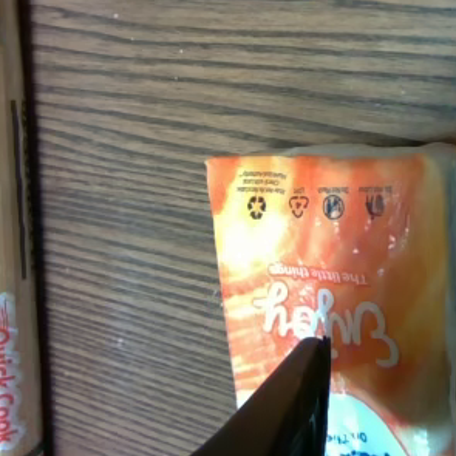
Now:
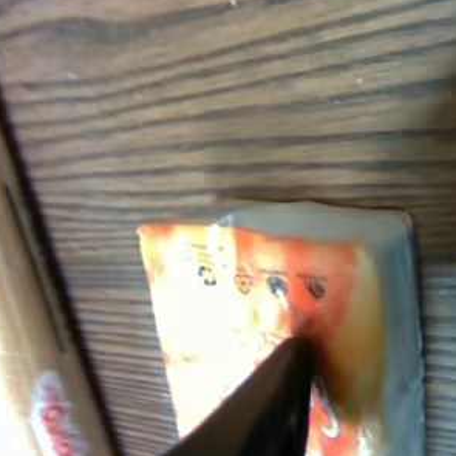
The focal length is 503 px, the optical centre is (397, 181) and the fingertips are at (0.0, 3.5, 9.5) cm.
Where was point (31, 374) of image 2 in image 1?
out of view
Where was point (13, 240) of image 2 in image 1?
[6, 157]
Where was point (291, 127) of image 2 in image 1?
[328, 116]
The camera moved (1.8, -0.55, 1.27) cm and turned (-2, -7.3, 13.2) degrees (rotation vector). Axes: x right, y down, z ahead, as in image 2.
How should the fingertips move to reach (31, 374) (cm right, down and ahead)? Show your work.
Same point in image 1: out of view, so can't triangulate
Estimated depth ≈ 14.6 cm
Right of the camera ≈ -10.8 cm
Down from the camera ≈ 5.7 cm
Offset = (right, down, depth) - fingertips = (-10.8, 5.7, 14.6) - (0.0, 3.5, 9.5) = (-10.8, 2.2, 5.1) cm
Would closing now pinch that exact spot? no
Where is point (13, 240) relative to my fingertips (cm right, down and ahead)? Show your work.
Same point in image 1: (6, 157)
Lens distortion: small
With the camera's turn undone = (6, 157) rotated by (2, 7.3, -13.2) degrees = (102, 218)
Disparity in x = 102 - 13 = 89 px
Pixels from centre = 102 - 397 = -295 px
Depth = (focal length × move right - pixels from centre × move ahead) / disparity = (503 × 1.8 - (-295) × 1.27) / 89 = (905.4 - (-374.65)) / 89 = 1280.05 / 89 = 14.4 cm
Right of the camera = (x - centre x) × depth / focal length = (13 - 397) × 14.4 / 503 = -11.0 cm
Down from the camera = (y - centre y) × depth / focal length = (240 - 181) × 14.4 / 503 = 1.7 cm
Offset = (right, down, depth) - fingertips = (-11.0, 1.7, 14.4) - (0.0, 3.5, 9.5) = (-11.0, -1.8, 4.9) cm
Would closing now pinch that exact spot? no
